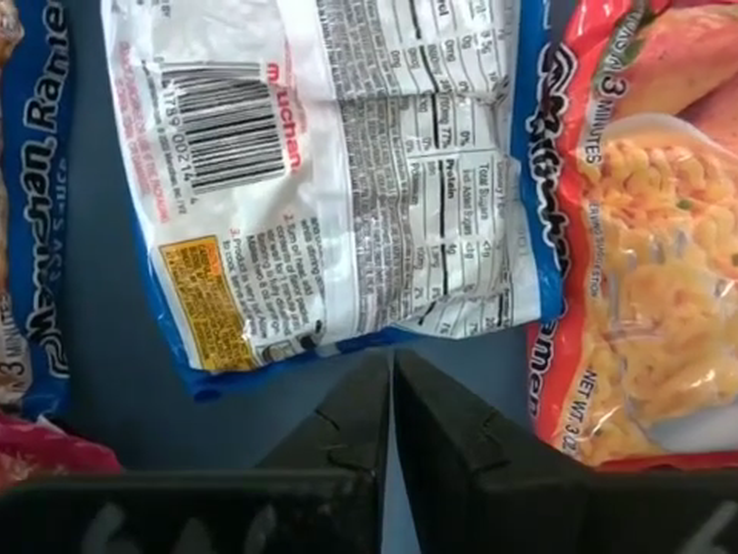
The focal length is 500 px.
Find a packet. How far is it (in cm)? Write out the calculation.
Pixel: (322, 140)
Edge pixels: (133, 199), (518, 180)
Size in the image = sqrt((518 - 133)**2 + (199 - 180)**2) = 385 px
Real size ~ 9.3 cm
Depth = focal length * real size / size in the image = 500 * 9.3 / 385 = 12.1 cm
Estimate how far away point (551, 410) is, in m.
0.133
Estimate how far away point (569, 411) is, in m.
0.128
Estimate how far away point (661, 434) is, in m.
0.122
